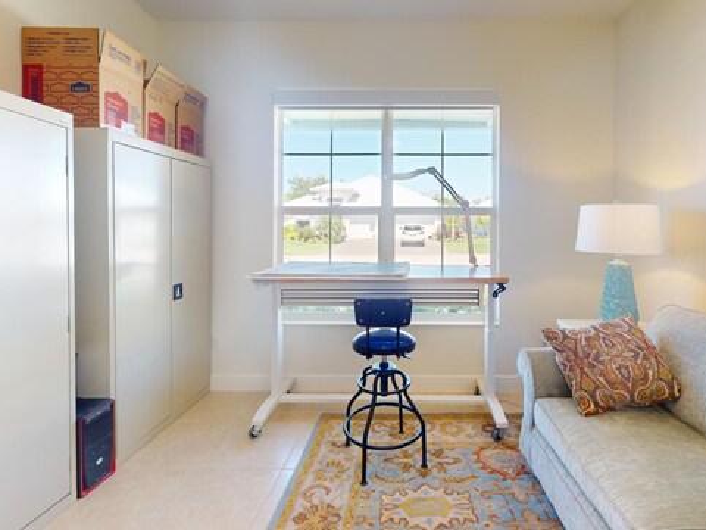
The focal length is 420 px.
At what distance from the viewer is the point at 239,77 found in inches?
131

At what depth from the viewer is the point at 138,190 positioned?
2.51 metres

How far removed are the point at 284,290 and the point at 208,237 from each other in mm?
757

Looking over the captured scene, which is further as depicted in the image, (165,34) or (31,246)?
(165,34)

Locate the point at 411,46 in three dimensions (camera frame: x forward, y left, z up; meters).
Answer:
(3.15, -0.45, 1.66)

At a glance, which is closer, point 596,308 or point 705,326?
point 705,326

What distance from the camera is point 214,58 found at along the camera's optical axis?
3.34 meters

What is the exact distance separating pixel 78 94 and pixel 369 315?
1.88 metres

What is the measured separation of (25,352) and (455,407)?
2.42 meters

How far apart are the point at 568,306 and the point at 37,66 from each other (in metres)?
3.62

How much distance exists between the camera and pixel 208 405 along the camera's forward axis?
314cm

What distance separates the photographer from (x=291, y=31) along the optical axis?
3.26 metres

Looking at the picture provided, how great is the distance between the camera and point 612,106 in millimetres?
2983

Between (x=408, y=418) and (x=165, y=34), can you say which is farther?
(x=165, y=34)

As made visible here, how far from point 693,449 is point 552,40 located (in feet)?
9.50

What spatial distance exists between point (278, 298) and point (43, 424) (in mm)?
1318

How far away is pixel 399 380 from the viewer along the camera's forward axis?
3.12 metres

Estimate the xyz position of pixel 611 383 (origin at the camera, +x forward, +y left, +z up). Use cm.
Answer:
(171, -113, -52)

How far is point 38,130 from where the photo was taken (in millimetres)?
1906

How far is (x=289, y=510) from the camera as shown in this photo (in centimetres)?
193

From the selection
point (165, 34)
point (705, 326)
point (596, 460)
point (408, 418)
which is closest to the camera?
point (596, 460)

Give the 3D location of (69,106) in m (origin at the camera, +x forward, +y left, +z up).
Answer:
(2.33, 1.43, 0.81)

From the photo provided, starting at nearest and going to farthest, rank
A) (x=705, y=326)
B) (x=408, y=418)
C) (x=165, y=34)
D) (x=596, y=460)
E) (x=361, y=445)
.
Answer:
1. (x=596, y=460)
2. (x=705, y=326)
3. (x=361, y=445)
4. (x=408, y=418)
5. (x=165, y=34)
